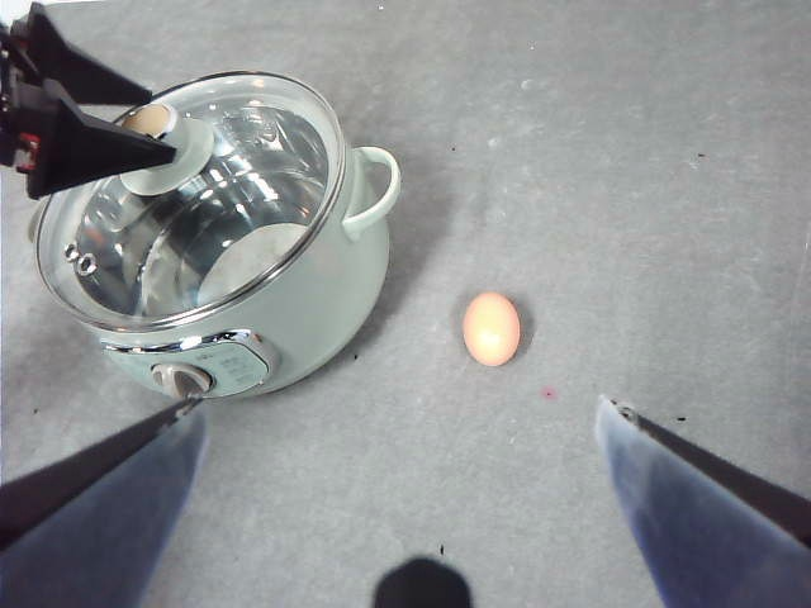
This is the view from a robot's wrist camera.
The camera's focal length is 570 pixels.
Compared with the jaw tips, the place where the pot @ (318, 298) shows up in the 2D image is higher.
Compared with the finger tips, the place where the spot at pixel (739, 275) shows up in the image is higher.
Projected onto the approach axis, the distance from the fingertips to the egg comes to 0.266 metres.
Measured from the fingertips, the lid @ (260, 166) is 0.395 metres away.
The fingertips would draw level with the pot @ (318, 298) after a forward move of 0.256 metres.
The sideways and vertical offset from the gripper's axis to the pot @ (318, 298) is 0.067 metres left and 0.069 metres down.
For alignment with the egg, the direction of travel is right.
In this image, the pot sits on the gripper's left.
